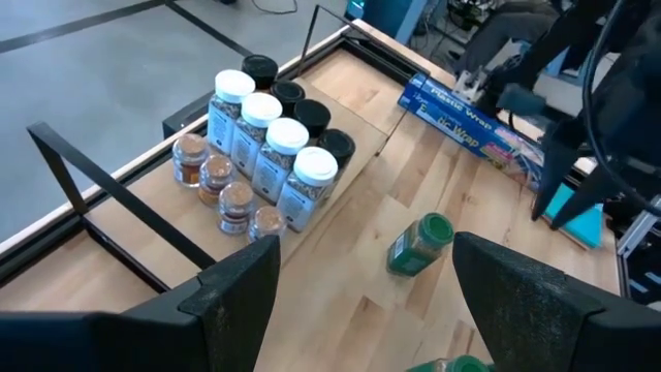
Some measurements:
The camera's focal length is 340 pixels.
Q: In standard image coordinates, where y grows downward, which of the white-topped jar near column 234, row 84 or the green jar near column 416, row 248 has the larger y value?
[A] the white-topped jar
[B] the green jar
A: B
Q: If you trim the photo inward from its right edge, which gets cut off first, the white-labelled jar near column 260, row 106 or the green jar near column 416, row 248?
[A] the white-labelled jar
[B] the green jar
A: B
Q: Sweeping your eyes left to right across the picture, which one do you see second, the white-labelled jar near column 260, row 106 or the green jar near column 416, row 248?
[A] the white-labelled jar
[B] the green jar
A: B
Q: In a NumPy image array indexed as img[row, col] with row 0 at the top, is the row index of the white-topped jar near column 234, row 84 larger than that of the green jar near column 416, row 248?
[A] yes
[B] no
A: B
